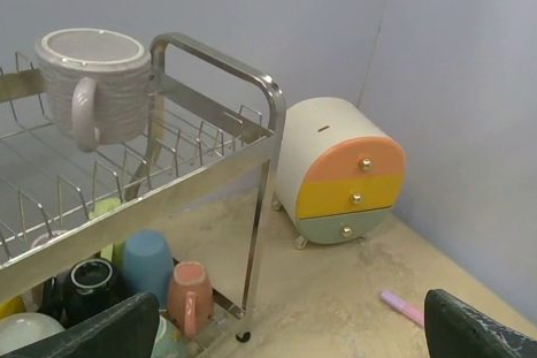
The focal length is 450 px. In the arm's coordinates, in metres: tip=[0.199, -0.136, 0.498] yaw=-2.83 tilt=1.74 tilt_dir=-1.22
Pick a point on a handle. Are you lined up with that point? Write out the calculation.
Handle: at (85, 134)
Where the gripper would land if lowered vertically: below the image
Gap right in the image ≈ -0.179 m
Gap up in the image ≈ 0.269 m
Image right, in the arm's axes = (cos(yaw), sin(yaw)) = (cos(-2.83), sin(-2.83)) = (-0.952, -0.307)
Image up, in the arm's axes = (-sin(yaw), cos(yaw)) = (0.307, -0.952)
Move = gap right × image right + gap up × image up = -0.179 × (-0.952, -0.307) + 0.269 × (0.307, -0.952) = (0.253, -0.201) m
Target = tip + move = (0.199, -0.136) + (0.253, -0.201) = (0.452, -0.337) m
Length of the move = √(0.253² + (-0.201)²) = 0.323 m
Lined up (within 0.02 m)? 0.323 ≥ 0.02, so no
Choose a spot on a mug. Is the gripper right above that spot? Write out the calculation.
Mug: at (96, 70)
Where the gripper would land if lowered vertically: below the image
Gap right in the image ≈ -0.178 m
Gap up in the image ≈ 0.299 m
Image right, in the arm's axes = (cos(yaw), sin(yaw)) = (cos(-2.83), sin(-2.83)) = (-0.952, -0.307)
Image up, in the arm's axes = (-sin(yaw), cos(yaw)) = (0.307, -0.952)
Move = gap right × image right + gap up × image up = -0.178 × (-0.952, -0.307) + 0.299 × (0.307, -0.952) = (0.261, -0.230) m
Target = tip + move = (0.199, -0.136) + (0.261, -0.230) = (0.460, -0.366) m
Length of the move = √(0.261² + (-0.230)²) = 0.348 m
Lined up (within 0.02 m)? 0.348 ≥ 0.02, so no
